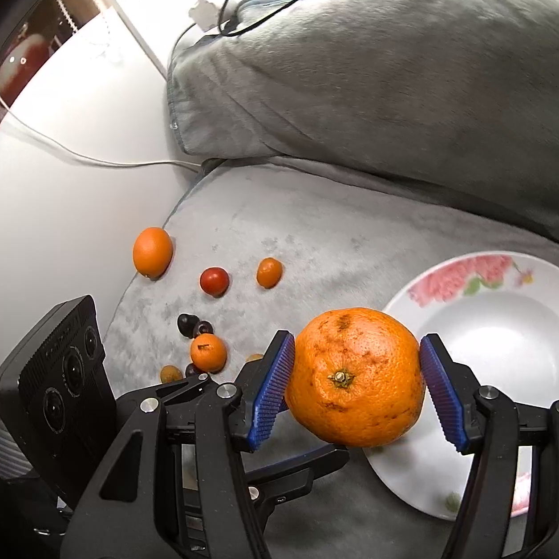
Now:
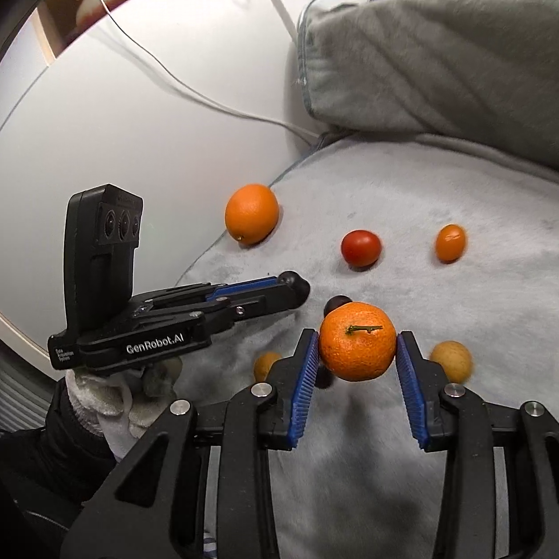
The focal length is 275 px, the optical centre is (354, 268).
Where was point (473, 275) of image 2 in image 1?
[284, 298]
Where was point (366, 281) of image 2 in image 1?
[220, 306]
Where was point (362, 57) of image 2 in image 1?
[214, 97]
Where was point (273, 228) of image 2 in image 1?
[169, 262]
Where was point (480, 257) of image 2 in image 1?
[291, 282]
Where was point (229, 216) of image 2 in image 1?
[135, 260]
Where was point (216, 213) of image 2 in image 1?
[132, 251]
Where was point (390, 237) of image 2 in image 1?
[236, 267]
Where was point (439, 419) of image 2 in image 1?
on the gripper
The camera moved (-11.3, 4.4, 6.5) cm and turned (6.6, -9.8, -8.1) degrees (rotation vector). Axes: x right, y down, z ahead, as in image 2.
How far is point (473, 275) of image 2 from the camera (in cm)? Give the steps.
Same point in image 1: (284, 298)
Lens distortion: too large to triangulate
Depth ≈ 18.5 cm
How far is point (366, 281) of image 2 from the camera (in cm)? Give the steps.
Same point in image 1: (220, 306)
Lens distortion: too large to triangulate
Depth ≈ 21.9 cm
